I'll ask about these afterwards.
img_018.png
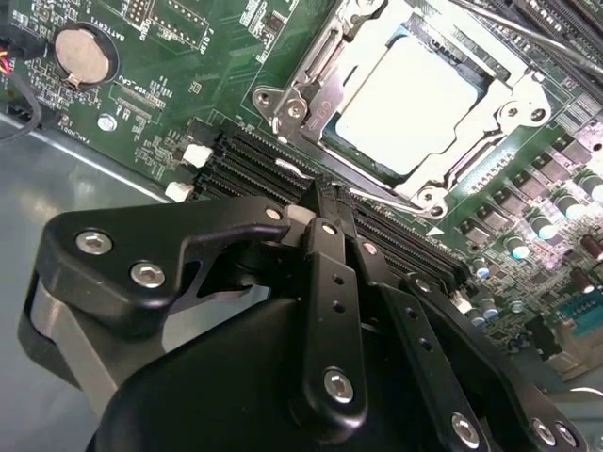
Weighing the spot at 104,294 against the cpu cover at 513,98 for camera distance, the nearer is the spot at 104,294.
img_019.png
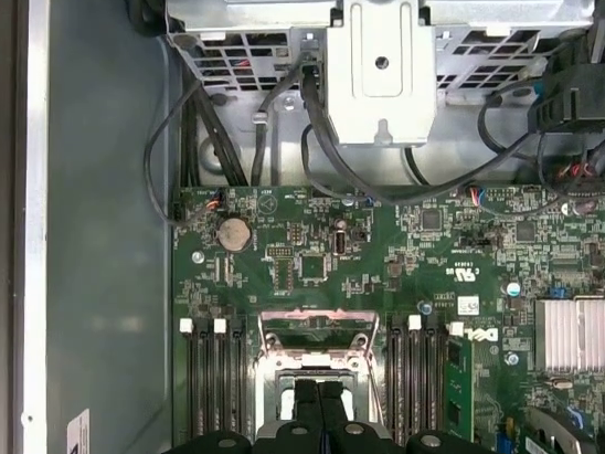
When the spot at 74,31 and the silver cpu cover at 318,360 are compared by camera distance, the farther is the silver cpu cover at 318,360.
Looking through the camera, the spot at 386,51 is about 195 mm away.
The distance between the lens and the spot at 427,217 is 275 mm.
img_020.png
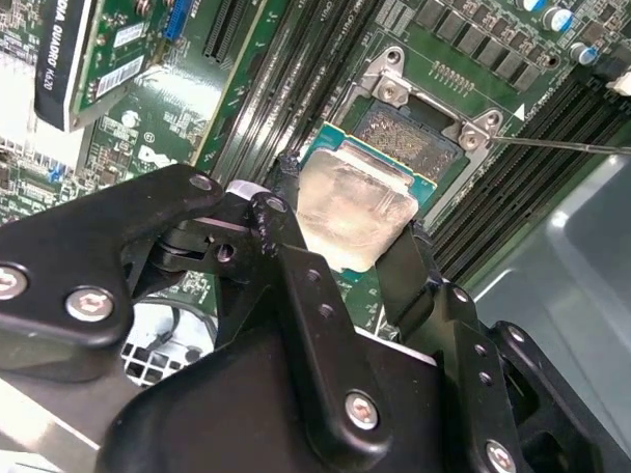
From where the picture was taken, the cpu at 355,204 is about 142 mm away.
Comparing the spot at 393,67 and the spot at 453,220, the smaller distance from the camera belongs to the spot at 393,67.
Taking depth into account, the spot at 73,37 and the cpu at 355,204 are 95 mm apart.
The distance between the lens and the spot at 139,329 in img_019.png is 227 mm.
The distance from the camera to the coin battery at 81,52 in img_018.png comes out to 139 mm.
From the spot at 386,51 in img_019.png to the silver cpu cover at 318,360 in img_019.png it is 177 mm.
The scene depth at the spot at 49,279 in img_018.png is 67 mm.
